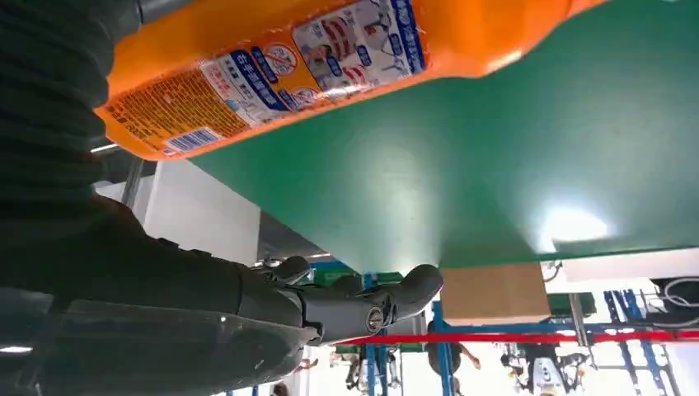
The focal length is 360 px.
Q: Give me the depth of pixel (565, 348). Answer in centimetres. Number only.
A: 358.6
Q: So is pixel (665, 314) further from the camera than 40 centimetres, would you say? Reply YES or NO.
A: YES
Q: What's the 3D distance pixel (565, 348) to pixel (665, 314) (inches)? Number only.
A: 133.8
